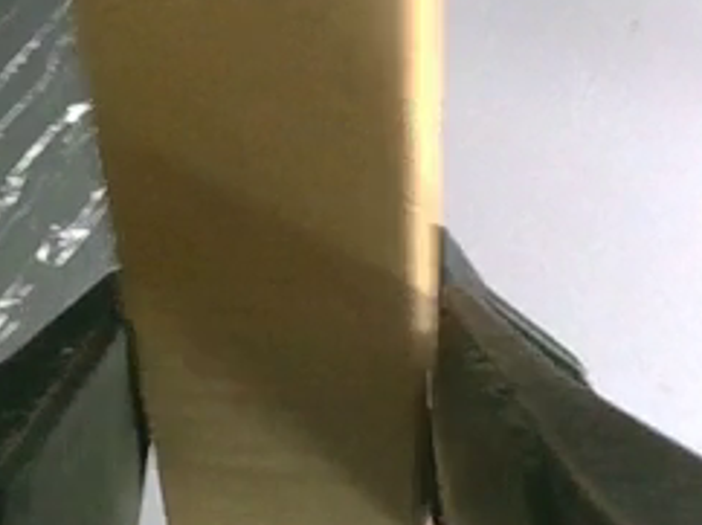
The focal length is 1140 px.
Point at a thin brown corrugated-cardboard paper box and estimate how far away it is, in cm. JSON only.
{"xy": [259, 30], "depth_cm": 10.0}
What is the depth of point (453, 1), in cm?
78.6
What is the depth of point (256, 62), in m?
0.102
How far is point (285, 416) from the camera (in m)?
0.124
